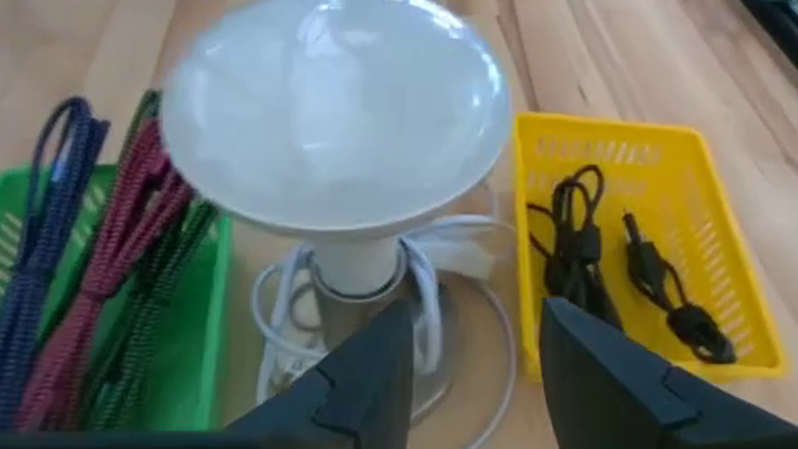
Query: distance from fingertips to the yellow basket near <652, 158> (millimetres)? Leave out the unit.
Result: 252
Query: fingertips to the green basket near <182, 408>, forward component along the tool axis only (millimetres)? Leave out the unit.
Result: 105
Query: Would you need to slide right to line up with the green basket near <182, 408>?
Result: no
Query: What up/down adjustment of the end effector, in its own frame, centers it on the green basket near <182, 408> (millimetres)?
Result: down 108
